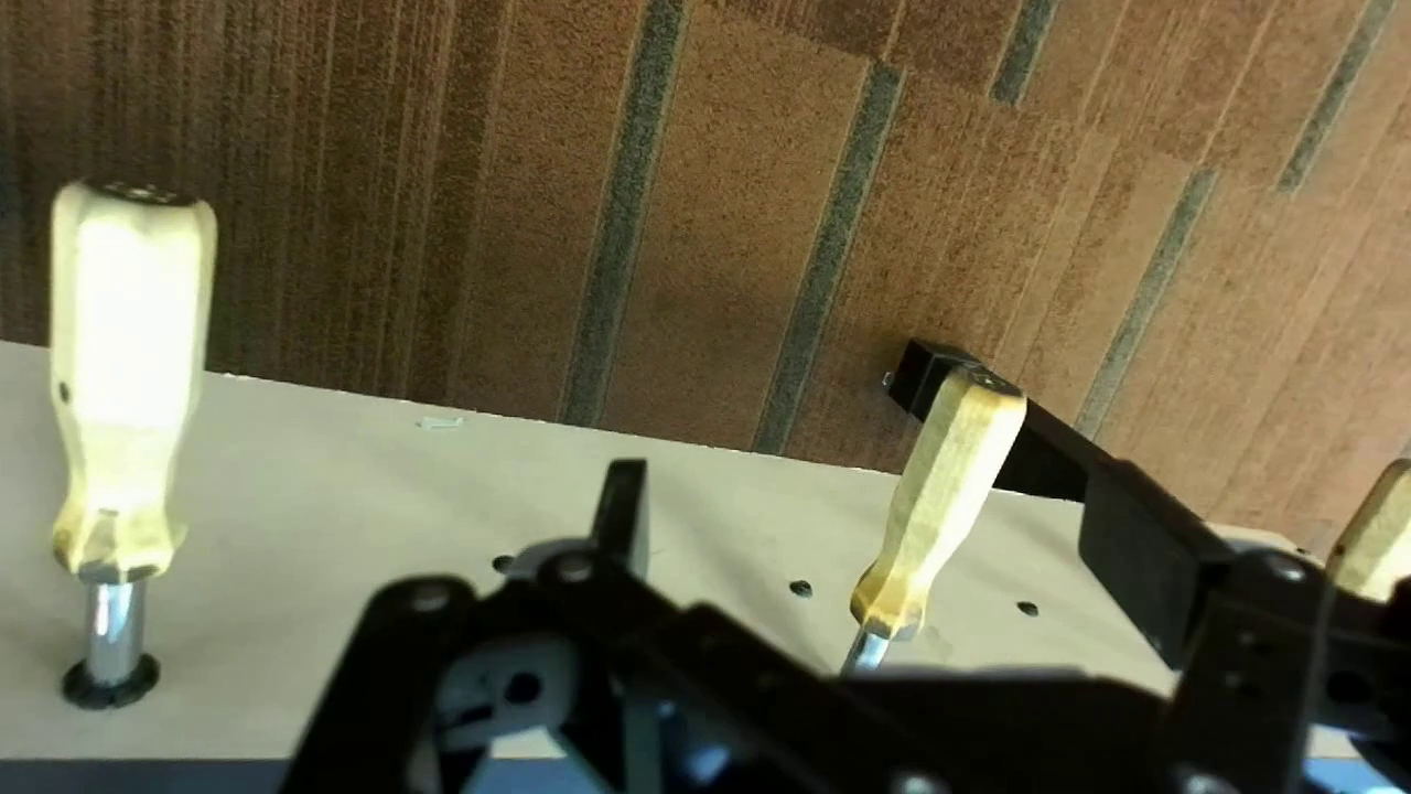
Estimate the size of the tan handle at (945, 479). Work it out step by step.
Actual size ~ 12.5 cm
Opposite edges: (873, 634), (994, 377)
Size in the image = sqrt((994 - 873)**2 + (634 - 377)**2) = 284 px
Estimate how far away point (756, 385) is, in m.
1.256
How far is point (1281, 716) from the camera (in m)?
0.081
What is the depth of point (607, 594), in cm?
11.0
